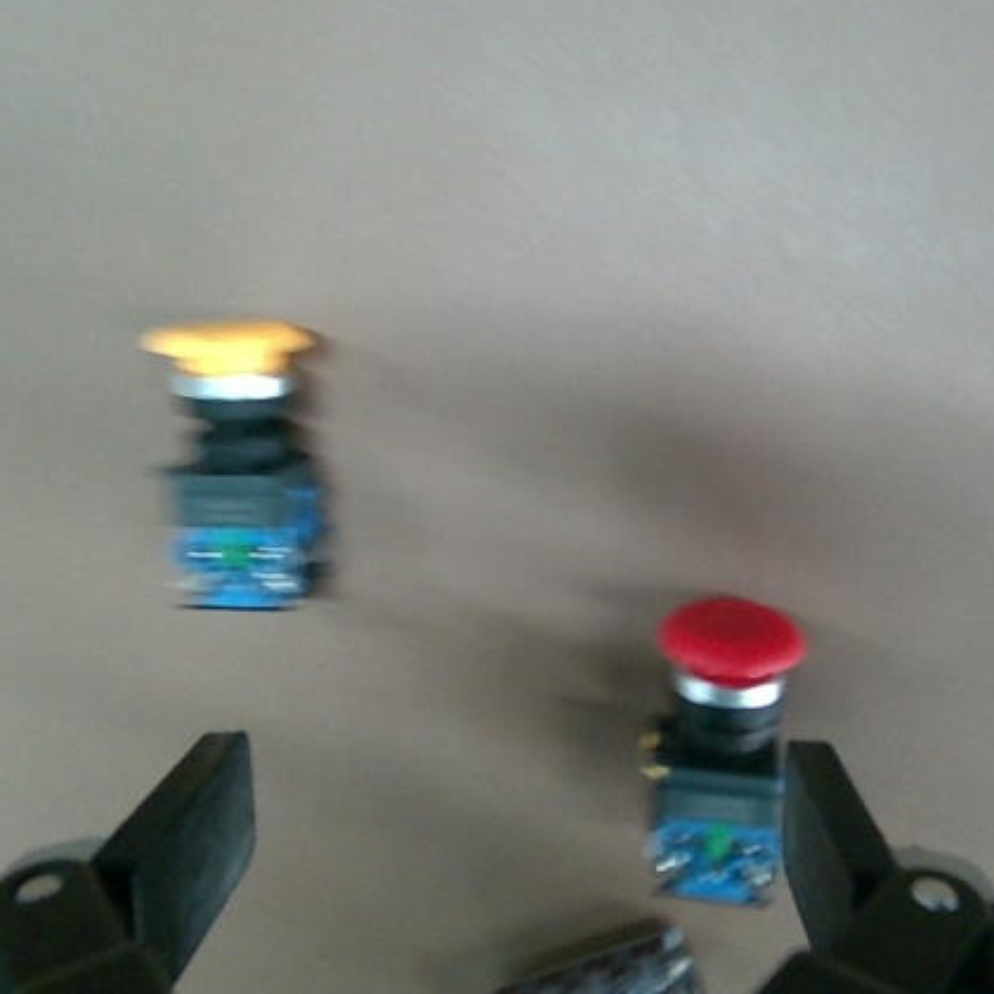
how far sideways is the button at (x=728, y=747) from the tool tip right by 0.050 metres
Compute the distance along the gripper's forward axis from the finger tips to the button at (x=728, y=747). 0.078 metres
